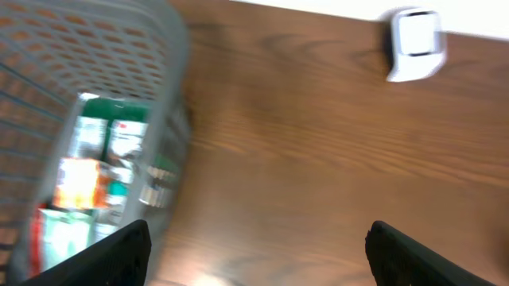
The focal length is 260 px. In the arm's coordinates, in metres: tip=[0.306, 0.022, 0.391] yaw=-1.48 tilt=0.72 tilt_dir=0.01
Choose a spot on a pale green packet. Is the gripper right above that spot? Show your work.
Pale green packet: at (67, 233)
Going straight down, the gripper lands at: (241, 217)
Gap right in the picture ≈ -0.273 m
Gap up in the picture ≈ -0.026 m
Picture right, in the arm's axes = (cos(yaw), sin(yaw)) = (cos(-1.48), sin(-1.48)) = (0.091, -0.996)
Picture up, in the arm's axes = (-sin(yaw), cos(yaw)) = (0.996, 0.091)
Move = gap right · picture right + gap up · picture up = -0.273 · (0.091, -0.996) + (-0.026) · (0.996, 0.091) = (-0.051, 0.270) m
Target = tip + move = (0.306, 0.022) + (-0.051, 0.270) = (0.255, 0.292) m
Distance to move = √((-0.051)² + 0.270²) = 0.275 m
Lined up (within 0.02 m)? 0.275 ≥ 0.02, so no
